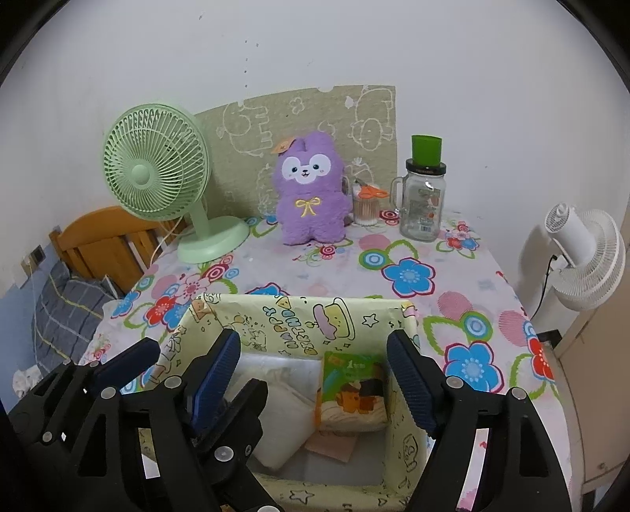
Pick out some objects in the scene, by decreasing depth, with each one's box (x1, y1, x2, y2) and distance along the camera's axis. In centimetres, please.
- purple plush toy: [273, 132, 352, 245], 41.2 cm
- glass jar: [390, 159, 446, 242], 38.0 cm
- green desk fan: [103, 104, 249, 263], 28.2 cm
- white plastic bag: [225, 364, 315, 470], 17.4 cm
- green snack package: [315, 352, 387, 432], 17.1 cm

